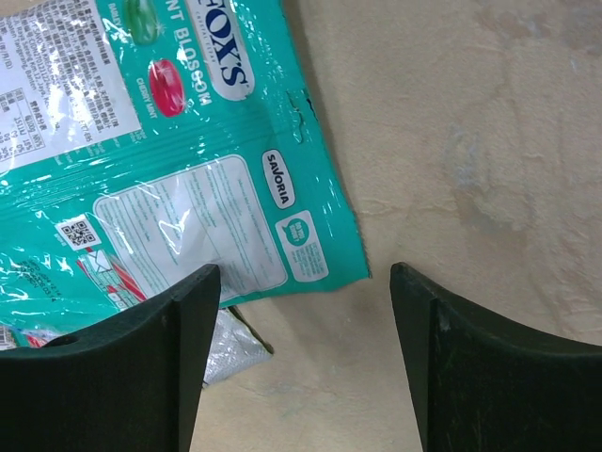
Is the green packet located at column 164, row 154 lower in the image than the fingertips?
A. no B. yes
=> A. no
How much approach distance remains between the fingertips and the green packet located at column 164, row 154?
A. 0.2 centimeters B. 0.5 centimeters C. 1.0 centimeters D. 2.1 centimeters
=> D. 2.1 centimeters
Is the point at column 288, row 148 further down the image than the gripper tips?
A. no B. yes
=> A. no
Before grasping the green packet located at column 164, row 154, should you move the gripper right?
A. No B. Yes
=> A. No
